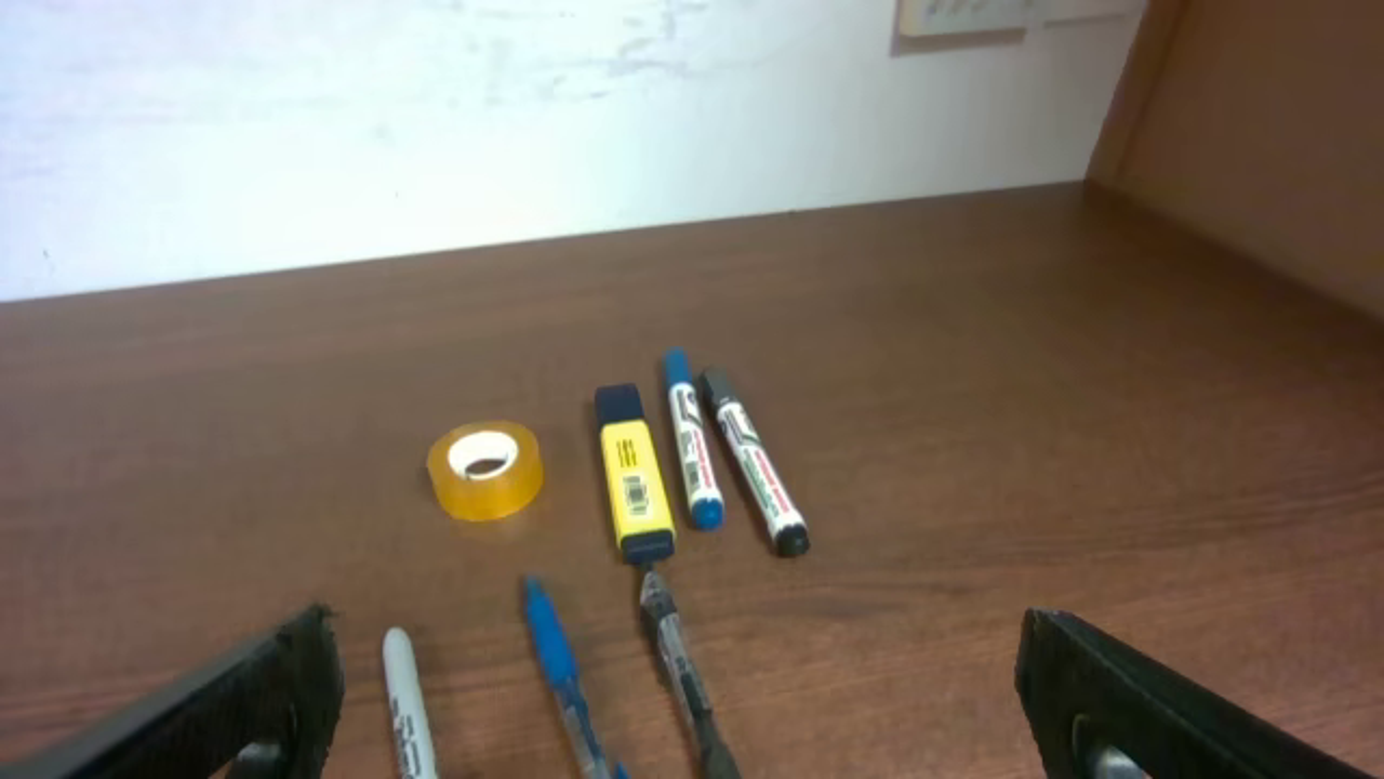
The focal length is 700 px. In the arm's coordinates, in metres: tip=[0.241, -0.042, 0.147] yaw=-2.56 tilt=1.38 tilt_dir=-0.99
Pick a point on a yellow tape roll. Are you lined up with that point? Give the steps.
Yellow tape roll: at (483, 457)
Where the gripper would land if lowered vertically: below the image
Error right in the image ≈ -0.108 m
Error up in the image ≈ 0.210 m
Image right, in the arm's axes = (cos(yaw), sin(yaw)) = (cos(-2.56), sin(-2.56)) = (-0.836, -0.549)
Image up, in the arm's axes = (-sin(yaw), cos(yaw)) = (0.549, -0.836)
Move = error right × image right + error up × image up = -0.108 × (-0.836, -0.549) + 0.210 × (0.549, -0.836) = (0.206, -0.116) m
Target = tip + move = (0.241, -0.042) + (0.206, -0.116) = (0.447, -0.158) m
Length of the move = √(0.206² + (-0.116)²) = 0.236 m
Lined up (within 0.02 m)? 0.236 ≥ 0.02, so no
